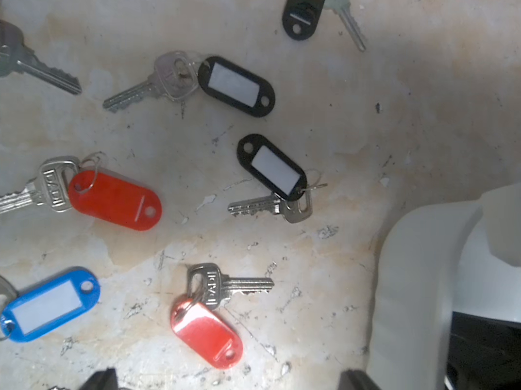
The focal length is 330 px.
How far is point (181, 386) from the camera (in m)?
0.185
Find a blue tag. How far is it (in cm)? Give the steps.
Location: (50, 304)
Opposite edges: (40, 284), (60, 325)
Apparent size = √((60 − 40)² + (325 − 284)²) = 46 px
True size ≈ 2.2 cm
Distance = focal length × true size / apparent size = 330 × 2.2 / 46 = 15.8 cm
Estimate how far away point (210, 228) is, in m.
0.189
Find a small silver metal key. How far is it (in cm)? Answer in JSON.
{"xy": [11, 58], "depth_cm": 16.5}
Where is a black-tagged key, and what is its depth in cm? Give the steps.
Location: (231, 84)
Opposite edges: (199, 68), (273, 105)
Apparent size = √((273 − 199)² + (105 − 68)²) = 83 px
True size ≈ 4.8 cm
Distance = focal length × true size / apparent size = 330 × 4.8 / 83 = 19.1 cm
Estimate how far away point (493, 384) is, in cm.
12.3
